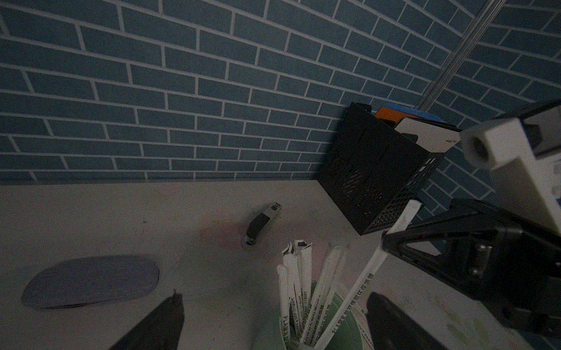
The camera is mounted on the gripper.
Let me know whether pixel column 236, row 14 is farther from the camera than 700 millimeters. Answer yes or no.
no

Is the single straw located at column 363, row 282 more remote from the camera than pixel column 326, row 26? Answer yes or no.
no

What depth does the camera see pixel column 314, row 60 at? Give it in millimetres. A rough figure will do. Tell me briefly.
480 millimeters from the camera.

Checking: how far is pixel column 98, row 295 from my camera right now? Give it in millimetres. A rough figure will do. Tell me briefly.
Estimated at 291 millimeters.

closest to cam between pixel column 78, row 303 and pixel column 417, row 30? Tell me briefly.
Pixel column 78, row 303 is in front.

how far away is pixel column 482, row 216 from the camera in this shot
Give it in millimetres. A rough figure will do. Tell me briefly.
Depth: 166 millimeters.

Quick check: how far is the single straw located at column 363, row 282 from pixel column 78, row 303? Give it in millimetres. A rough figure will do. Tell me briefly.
Approximately 395 millimeters.

